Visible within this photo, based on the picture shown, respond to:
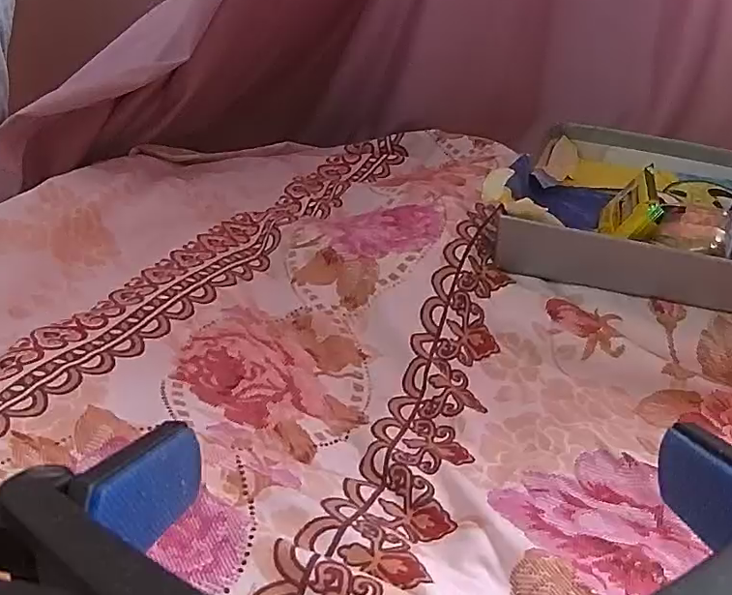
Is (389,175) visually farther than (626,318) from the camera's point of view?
Yes

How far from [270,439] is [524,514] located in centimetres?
11.3

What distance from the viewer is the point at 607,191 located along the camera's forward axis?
1.836ft

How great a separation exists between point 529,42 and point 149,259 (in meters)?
0.487

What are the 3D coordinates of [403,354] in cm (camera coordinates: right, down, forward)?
(2.0, 3.1, 38.4)

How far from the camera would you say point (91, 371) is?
323 mm

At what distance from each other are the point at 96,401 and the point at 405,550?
0.149 metres

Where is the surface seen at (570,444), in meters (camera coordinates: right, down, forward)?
(0.096, 0.071, 0.325)

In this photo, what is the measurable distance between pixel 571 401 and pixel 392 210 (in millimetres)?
192

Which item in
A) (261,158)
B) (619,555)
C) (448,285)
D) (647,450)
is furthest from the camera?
(261,158)

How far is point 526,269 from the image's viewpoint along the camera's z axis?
1.395 feet

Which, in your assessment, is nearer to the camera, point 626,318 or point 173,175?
point 626,318

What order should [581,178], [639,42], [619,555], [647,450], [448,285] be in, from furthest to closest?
1. [639,42]
2. [581,178]
3. [448,285]
4. [647,450]
5. [619,555]

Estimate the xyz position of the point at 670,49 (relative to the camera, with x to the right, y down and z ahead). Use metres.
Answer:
(0.331, -0.270, 0.700)

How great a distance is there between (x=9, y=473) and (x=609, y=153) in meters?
0.546

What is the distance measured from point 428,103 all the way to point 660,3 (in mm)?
284

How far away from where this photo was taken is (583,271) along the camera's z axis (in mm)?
410

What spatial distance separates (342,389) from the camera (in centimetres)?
36.2

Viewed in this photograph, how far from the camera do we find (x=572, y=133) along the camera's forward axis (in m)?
0.615

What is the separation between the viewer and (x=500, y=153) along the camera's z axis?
624mm

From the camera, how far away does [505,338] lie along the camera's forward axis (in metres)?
0.398

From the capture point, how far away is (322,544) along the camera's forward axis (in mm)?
241

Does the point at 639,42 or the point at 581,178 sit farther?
the point at 639,42
